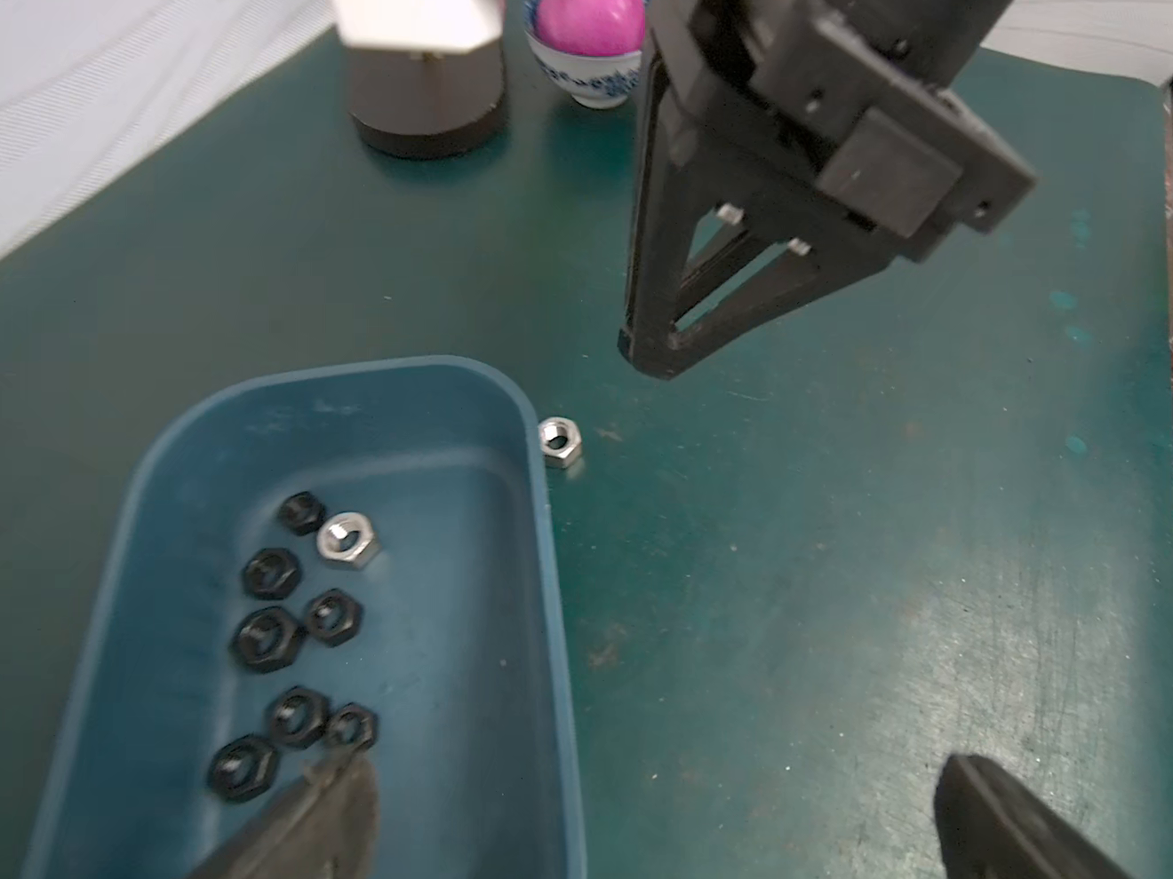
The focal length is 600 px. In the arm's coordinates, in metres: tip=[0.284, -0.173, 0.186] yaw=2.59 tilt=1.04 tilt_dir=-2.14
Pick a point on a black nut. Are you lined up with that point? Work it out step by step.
Black nut: at (243, 765)
Spot straight below the gripper: (642, 831)
Offset right in the image ≈ -0.163 m
Offset up in the image ≈ 0.021 m
Image right, in the arm's axes = (cos(yaw), sin(yaw)) = (cos(2.59), sin(2.59)) = (-0.852, 0.524)
Image up, in the arm's axes = (-sin(yaw), cos(yaw)) = (-0.524, -0.852)
Move = offset right × image right + offset up × image up = -0.163 × (-0.852, 0.524) + 0.021 × (-0.524, -0.852) = (0.128, -0.103) m
Goal = tip + move = (0.284, -0.173) + (0.128, -0.103) = (0.412, -0.276) m
Length of the move = √(0.128² + (-0.103)²) = 0.164 m
Lined up (within 0.02 m)? 0.164 ≥ 0.02, so no
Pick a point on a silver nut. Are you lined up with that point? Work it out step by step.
Silver nut: at (349, 547)
Spot straight below the gripper: (642, 831)
Offset right in the image ≈ -0.144 m
Offset up in the image ≈ 0.111 m
Image right, in the arm's axes = (cos(yaw), sin(yaw)) = (cos(2.59), sin(2.59)) = (-0.852, 0.524)
Image up, in the arm's axes = (-sin(yaw), cos(yaw)) = (-0.524, -0.852)
Move = offset right × image right + offset up × image up = -0.144 × (-0.852, 0.524) + 0.111 × (-0.524, -0.852) = (0.065, -0.170) m
Goal = tip + move = (0.284, -0.173) + (0.065, -0.170) = (0.349, -0.343) m
Length of the move = √(0.065² + (-0.170)²) = 0.182 m
Lined up (within 0.02 m)? 0.182 ≥ 0.02, so no
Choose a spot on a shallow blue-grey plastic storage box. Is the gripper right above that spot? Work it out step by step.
Shallow blue-grey plastic storage box: at (409, 439)
Spot straight below the gripper: (642, 831)
Offset right in the image ≈ -0.121 m
Offset up in the image ≈ 0.160 m
Image right, in the arm's axes = (cos(yaw), sin(yaw)) = (cos(2.59), sin(2.59)) = (-0.852, 0.524)
Image up, in the arm's axes = (-sin(yaw), cos(yaw)) = (-0.524, -0.852)
Move = offset right × image right + offset up × image up = -0.121 × (-0.852, 0.524) + 0.160 × (-0.524, -0.852) = (0.019, -0.200) m
Goal = tip + move = (0.284, -0.173) + (0.019, -0.200) = (0.303, -0.373) m
Length of the move = √(0.019² + (-0.200)²) = 0.201 m
Lined up (within 0.02 m)? 0.201 ≥ 0.02, so no
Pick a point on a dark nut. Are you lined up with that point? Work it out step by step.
Dark nut: at (267, 643)
Spot straight below the gripper: (642, 831)
Offset right in the image ≈ -0.168 m
Offset up in the image ≈ 0.068 m
Image right, in the arm's axes = (cos(yaw), sin(yaw)) = (cos(2.59), sin(2.59)) = (-0.852, 0.524)
Image up, in the arm's axes = (-sin(yaw), cos(yaw)) = (-0.524, -0.852)
Move = offset right × image right + offset up × image up = -0.168 × (-0.852, 0.524) + 0.068 × (-0.524, -0.852) = (0.108, -0.146) m
Goal = tip + move = (0.284, -0.173) + (0.108, -0.146) = (0.392, -0.319) m
Length of the move = √(0.108² + (-0.146)²) = 0.182 m
Lined up (within 0.02 m)? 0.182 ≥ 0.02, so no
